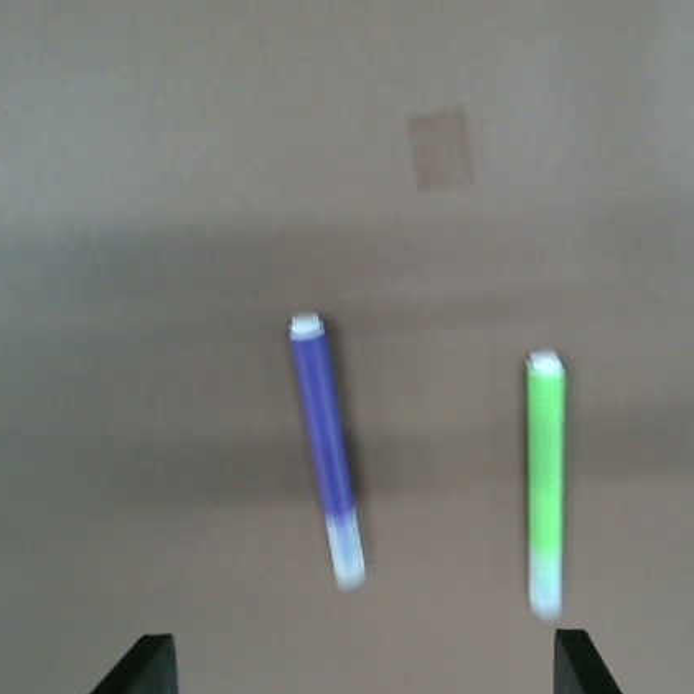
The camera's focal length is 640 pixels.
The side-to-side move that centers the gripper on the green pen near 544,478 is 2.9 inches to the right.
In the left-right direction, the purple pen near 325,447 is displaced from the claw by 1.1 inches to the left.
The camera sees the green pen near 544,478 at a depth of 11.9 inches.
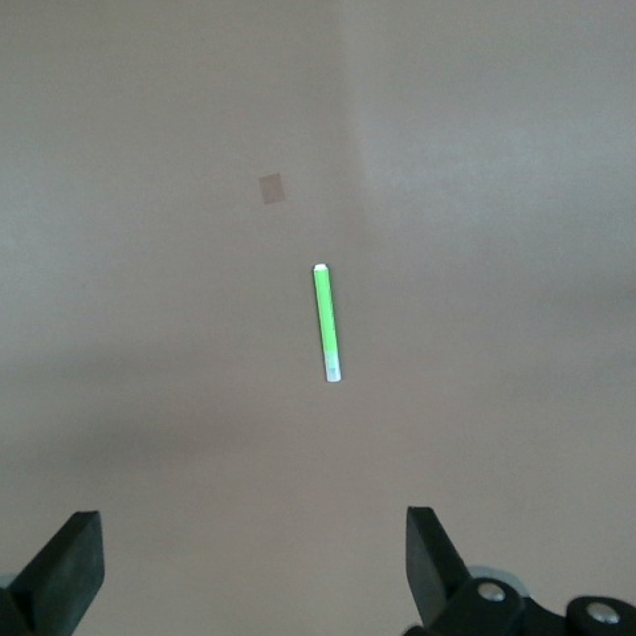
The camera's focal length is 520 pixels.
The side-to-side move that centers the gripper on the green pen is 2.0 inches to the right.
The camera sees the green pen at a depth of 22.7 inches.
